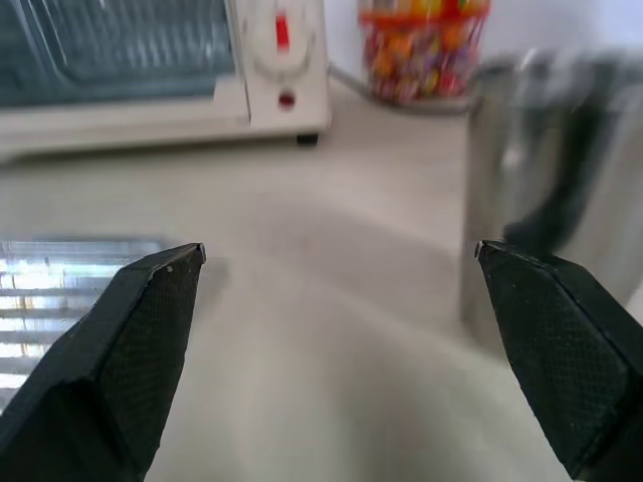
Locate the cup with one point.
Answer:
(558, 192)

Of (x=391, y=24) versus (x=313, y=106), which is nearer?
(x=313, y=106)

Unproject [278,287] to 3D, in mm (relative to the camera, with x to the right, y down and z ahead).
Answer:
(-16, 21, 174)

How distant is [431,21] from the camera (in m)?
0.377

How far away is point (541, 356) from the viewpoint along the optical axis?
73 millimetres

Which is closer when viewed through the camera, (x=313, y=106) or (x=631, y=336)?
(x=631, y=336)

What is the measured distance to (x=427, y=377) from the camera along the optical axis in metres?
0.127

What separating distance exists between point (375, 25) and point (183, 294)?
39.8cm

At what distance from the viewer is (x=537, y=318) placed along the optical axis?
7.5 cm

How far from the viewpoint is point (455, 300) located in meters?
0.157

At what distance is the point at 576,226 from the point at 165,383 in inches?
4.42

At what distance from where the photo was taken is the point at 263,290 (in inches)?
6.78

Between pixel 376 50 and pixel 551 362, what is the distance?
412 mm

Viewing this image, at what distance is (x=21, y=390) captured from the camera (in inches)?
2.14

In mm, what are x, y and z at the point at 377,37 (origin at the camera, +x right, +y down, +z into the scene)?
(65, -208, 407)

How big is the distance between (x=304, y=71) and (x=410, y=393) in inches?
9.09

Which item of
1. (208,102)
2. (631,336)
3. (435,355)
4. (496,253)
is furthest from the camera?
(208,102)

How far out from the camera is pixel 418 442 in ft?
0.354
